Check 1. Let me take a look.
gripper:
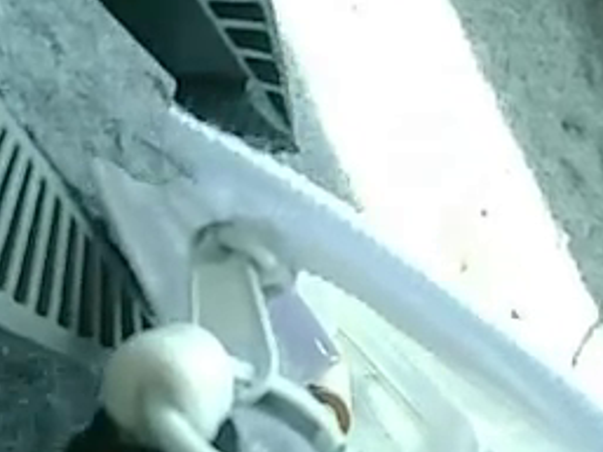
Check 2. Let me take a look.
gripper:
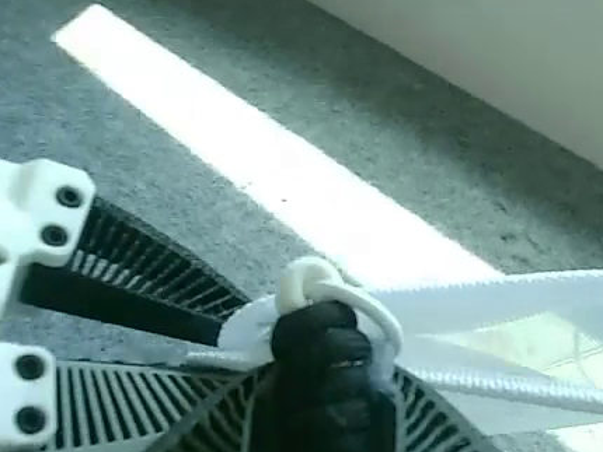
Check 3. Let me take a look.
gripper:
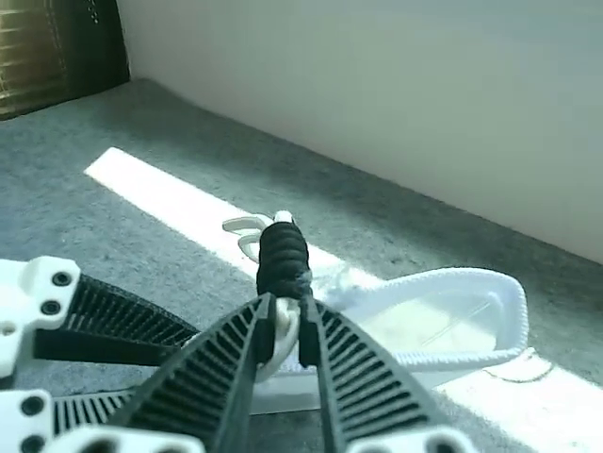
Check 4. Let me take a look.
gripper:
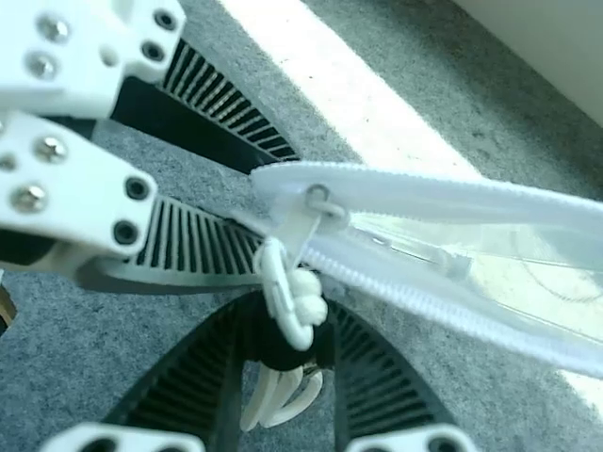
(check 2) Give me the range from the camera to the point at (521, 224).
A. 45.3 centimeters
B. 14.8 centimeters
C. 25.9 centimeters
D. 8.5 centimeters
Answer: A.
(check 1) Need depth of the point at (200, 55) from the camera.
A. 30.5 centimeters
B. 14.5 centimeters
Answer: B.
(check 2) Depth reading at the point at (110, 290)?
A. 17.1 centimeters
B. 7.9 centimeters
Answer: A.
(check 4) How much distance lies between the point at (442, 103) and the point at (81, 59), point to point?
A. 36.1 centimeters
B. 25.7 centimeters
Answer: A.
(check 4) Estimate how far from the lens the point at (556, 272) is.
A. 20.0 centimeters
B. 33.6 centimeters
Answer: B.
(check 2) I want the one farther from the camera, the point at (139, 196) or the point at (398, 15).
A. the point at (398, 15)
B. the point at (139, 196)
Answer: A.
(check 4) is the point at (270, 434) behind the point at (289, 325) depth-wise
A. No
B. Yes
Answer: B.
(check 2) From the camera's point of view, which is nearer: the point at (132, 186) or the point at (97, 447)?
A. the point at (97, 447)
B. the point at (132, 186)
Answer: A.
